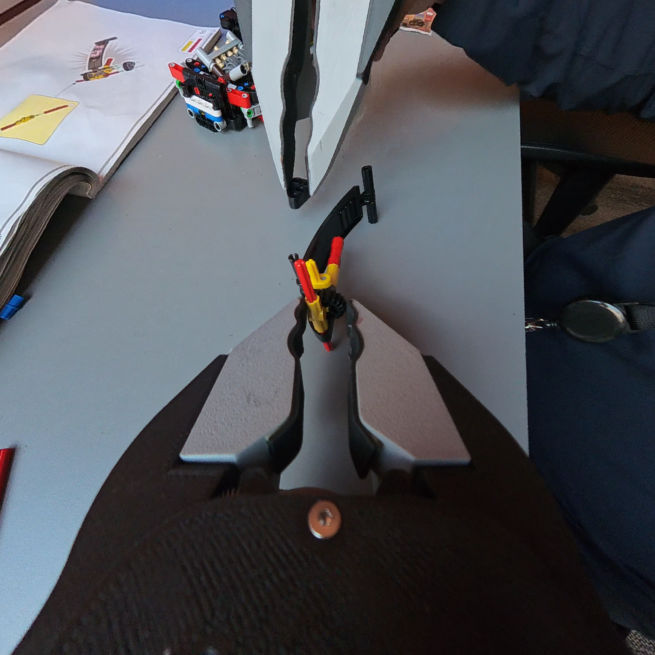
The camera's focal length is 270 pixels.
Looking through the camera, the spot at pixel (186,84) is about 23.3 cm away.
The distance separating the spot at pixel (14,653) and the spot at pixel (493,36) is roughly 37.0 cm.
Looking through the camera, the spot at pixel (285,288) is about 18.9 cm away.
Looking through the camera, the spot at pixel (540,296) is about 23.4 cm away.
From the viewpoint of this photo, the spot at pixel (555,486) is 21.4 cm away.
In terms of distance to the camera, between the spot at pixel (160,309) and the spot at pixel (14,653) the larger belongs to the spot at pixel (160,309).
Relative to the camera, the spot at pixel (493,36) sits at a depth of 21.5 cm.
